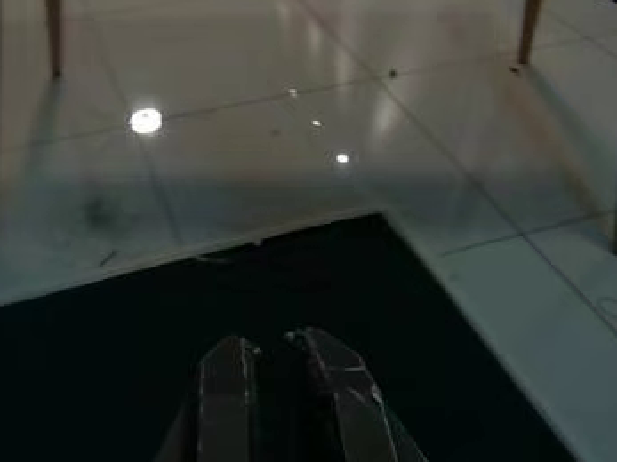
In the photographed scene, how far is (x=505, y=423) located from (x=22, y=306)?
0.657m

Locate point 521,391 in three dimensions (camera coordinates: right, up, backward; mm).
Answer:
(266, -204, -936)

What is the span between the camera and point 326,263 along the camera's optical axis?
1.078 m

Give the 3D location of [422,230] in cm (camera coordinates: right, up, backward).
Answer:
(17.5, 0.0, -115.8)

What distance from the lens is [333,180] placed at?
48.84 inches

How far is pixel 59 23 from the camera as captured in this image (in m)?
1.379

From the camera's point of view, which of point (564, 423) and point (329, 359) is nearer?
point (329, 359)

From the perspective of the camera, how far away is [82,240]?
1089 mm

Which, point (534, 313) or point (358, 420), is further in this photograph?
point (534, 313)

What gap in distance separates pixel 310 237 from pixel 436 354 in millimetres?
274

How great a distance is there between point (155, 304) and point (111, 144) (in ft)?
1.380

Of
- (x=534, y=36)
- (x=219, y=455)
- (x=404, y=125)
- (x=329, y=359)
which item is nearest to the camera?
(x=219, y=455)

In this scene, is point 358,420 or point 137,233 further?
point 137,233

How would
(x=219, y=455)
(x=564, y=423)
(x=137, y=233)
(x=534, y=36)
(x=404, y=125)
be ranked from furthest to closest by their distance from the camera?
(x=534, y=36) > (x=404, y=125) > (x=137, y=233) > (x=564, y=423) > (x=219, y=455)

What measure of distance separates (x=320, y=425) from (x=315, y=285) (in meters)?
0.956

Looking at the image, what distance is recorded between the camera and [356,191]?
1.223 m

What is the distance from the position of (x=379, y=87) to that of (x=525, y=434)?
800 millimetres

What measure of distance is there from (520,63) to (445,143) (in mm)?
353

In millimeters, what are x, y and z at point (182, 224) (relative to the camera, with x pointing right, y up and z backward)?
(-201, 9, -1133)

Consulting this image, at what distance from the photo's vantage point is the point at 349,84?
1.478 meters

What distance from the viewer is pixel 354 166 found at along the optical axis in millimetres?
1274

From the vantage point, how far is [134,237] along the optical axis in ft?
3.622

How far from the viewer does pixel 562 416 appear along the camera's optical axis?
0.920 meters
